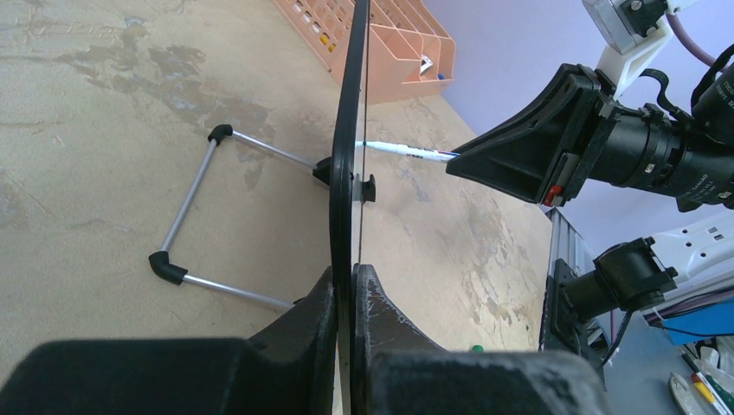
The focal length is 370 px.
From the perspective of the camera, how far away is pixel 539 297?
1.841 ft

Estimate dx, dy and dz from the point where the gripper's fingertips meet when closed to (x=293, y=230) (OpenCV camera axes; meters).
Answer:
(-0.062, -0.008, 0.180)

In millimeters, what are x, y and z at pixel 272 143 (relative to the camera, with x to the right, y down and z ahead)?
(-101, -68, 372)

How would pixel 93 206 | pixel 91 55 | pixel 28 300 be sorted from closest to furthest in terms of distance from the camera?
pixel 28 300, pixel 93 206, pixel 91 55

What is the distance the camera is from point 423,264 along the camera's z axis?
0.421 metres

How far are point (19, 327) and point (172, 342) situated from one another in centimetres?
22.0

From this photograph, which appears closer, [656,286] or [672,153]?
[672,153]

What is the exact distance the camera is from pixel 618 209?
773mm

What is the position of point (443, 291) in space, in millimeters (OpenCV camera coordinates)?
(80, 90, 417)

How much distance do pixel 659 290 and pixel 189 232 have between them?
563 mm

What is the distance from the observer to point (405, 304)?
369mm

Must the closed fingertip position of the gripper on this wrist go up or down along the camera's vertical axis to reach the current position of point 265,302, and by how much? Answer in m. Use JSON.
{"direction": "down", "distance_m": 0.042}

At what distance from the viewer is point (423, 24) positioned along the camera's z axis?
0.744 meters

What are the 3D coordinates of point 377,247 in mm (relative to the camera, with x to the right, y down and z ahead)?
(5, 38, 386)

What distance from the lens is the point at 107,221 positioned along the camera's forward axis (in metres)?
0.234

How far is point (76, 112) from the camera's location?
26.0cm

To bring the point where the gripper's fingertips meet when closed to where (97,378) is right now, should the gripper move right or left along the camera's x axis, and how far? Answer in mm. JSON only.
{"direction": "left", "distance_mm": 16}

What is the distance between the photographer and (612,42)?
249 mm

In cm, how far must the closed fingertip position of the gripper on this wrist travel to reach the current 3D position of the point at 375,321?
6.1

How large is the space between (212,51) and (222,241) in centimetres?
23.1

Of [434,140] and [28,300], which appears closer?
[28,300]

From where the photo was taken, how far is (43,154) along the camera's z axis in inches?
9.12

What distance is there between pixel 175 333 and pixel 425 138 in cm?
48.2

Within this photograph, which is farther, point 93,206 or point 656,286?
point 656,286

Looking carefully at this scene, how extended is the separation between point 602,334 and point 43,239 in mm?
699

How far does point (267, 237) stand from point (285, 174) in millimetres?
78

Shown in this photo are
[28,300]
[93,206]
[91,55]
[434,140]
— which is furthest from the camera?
[434,140]
